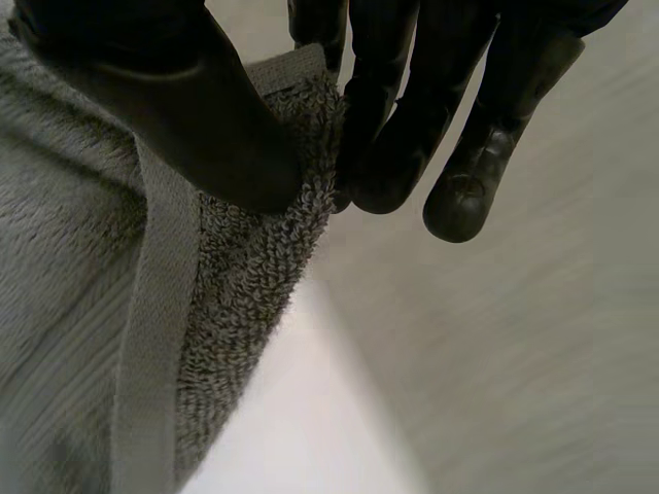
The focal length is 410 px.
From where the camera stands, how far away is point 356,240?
0.65 meters

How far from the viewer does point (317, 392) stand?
536mm

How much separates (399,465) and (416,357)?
15.7 centimetres

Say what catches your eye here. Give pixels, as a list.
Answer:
- cloth (94,310)

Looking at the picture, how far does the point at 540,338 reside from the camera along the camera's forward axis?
543 mm

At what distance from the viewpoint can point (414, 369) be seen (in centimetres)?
62.3

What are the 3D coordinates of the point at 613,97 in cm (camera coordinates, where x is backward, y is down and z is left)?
(-48.5, -17.7, -34.7)

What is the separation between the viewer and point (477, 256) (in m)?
0.57

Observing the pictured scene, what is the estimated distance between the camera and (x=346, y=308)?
0.66 m

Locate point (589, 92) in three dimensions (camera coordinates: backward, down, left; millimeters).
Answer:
(-495, -187, -325)

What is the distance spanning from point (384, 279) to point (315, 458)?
0.892 feet

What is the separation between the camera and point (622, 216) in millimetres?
492

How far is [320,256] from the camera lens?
677mm

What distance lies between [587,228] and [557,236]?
34mm

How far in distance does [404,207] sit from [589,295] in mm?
268
